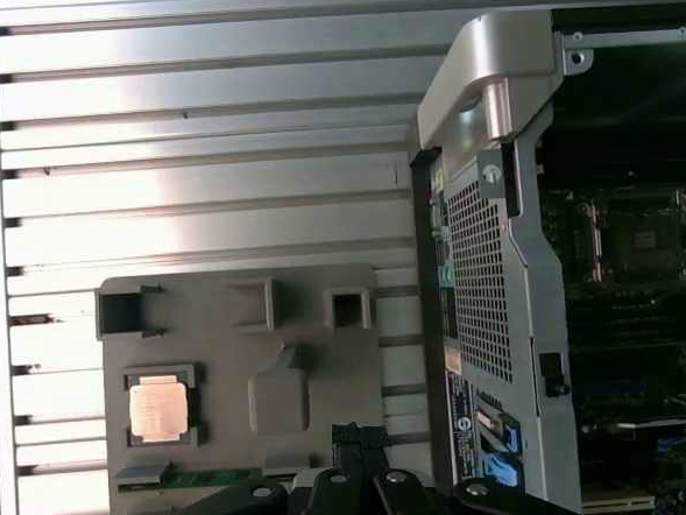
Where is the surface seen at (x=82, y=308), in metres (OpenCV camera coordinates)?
(-0.210, 0.041, 0.363)

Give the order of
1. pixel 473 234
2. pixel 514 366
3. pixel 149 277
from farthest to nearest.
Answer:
pixel 149 277
pixel 473 234
pixel 514 366

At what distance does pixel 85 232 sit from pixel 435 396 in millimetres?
307

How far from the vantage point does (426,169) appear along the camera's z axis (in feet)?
1.188

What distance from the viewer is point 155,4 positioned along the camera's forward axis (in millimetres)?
380

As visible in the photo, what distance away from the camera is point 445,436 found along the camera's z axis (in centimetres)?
35.2

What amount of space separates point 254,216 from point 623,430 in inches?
11.79

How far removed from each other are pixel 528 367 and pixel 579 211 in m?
0.205

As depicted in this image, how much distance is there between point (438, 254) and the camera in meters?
0.352

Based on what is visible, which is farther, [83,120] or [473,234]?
[83,120]

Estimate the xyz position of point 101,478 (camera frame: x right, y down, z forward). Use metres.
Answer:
(-0.192, 0.176, 0.354)

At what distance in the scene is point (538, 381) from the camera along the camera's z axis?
0.675ft

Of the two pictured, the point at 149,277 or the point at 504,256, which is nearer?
the point at 504,256

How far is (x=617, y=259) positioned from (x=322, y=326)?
9.38 inches

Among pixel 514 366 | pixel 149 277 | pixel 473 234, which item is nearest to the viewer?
pixel 514 366

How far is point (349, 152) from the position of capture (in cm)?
38.0

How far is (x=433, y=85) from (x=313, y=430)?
264mm

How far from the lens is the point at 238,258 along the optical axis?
0.370 metres

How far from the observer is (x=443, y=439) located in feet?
1.154

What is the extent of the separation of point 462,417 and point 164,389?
0.747ft

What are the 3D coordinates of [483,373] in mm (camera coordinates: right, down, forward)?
(83, 68, 271)

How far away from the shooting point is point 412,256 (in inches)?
14.85
